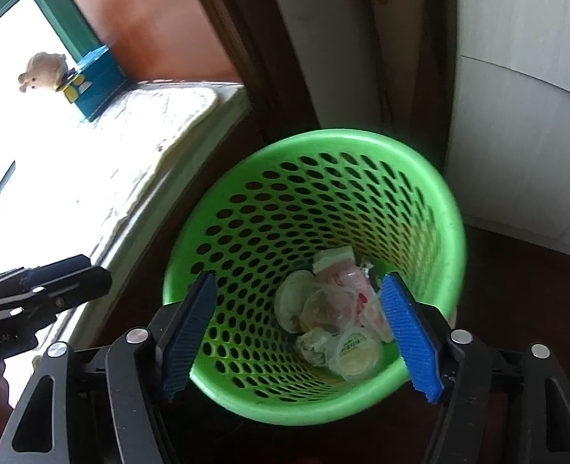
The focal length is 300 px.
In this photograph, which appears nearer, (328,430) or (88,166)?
(88,166)

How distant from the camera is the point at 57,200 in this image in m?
0.346

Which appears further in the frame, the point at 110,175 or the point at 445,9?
the point at 445,9

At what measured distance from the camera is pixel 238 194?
33.9 cm

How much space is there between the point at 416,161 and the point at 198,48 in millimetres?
265

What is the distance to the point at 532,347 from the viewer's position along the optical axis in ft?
0.205

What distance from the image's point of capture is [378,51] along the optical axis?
1.644ft

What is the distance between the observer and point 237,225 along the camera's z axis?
1.156 ft

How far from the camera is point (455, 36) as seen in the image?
1.018 feet

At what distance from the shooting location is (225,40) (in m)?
0.256

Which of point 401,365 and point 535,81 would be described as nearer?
point 401,365

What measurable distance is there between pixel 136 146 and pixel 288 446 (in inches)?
28.45

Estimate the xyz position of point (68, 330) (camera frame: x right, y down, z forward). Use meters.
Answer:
(-0.219, 0.107, 0.230)

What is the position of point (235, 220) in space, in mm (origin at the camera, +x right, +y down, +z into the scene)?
(-59, -13, 352)

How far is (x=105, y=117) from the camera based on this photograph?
1.357 ft

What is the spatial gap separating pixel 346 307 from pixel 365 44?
510mm

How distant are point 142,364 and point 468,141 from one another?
57.3cm
